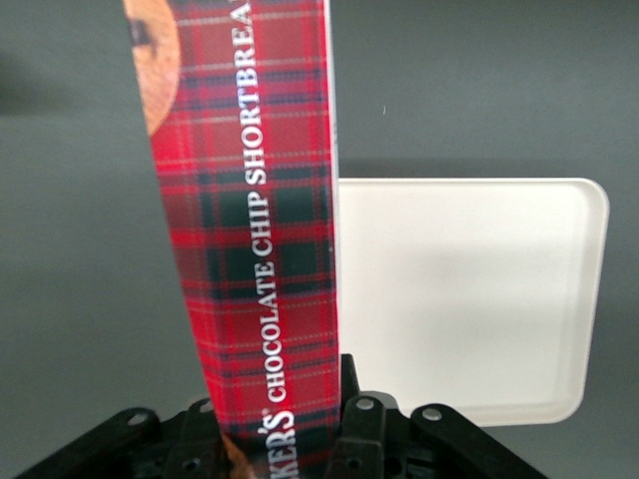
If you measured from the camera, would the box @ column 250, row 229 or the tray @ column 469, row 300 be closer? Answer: Going with the box.
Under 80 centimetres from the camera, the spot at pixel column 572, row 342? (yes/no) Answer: yes
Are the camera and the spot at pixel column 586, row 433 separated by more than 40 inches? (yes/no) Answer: no
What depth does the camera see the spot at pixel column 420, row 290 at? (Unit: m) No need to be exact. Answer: 0.39 metres or so.
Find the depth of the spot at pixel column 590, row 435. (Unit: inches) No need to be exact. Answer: The camera is 17 inches from the spot at pixel column 590, row 435.
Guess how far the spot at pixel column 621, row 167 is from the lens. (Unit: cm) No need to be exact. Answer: I'd say 38 centimetres.
